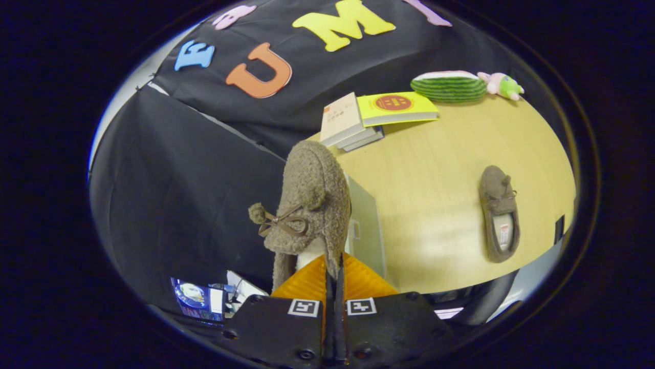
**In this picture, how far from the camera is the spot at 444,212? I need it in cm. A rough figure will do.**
About 34cm from the camera.

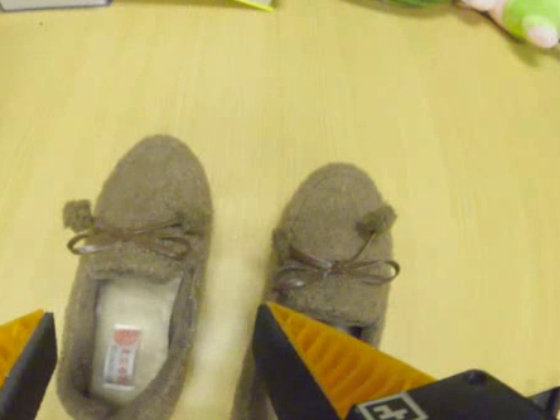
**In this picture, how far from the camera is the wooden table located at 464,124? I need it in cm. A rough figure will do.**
About 41cm from the camera.

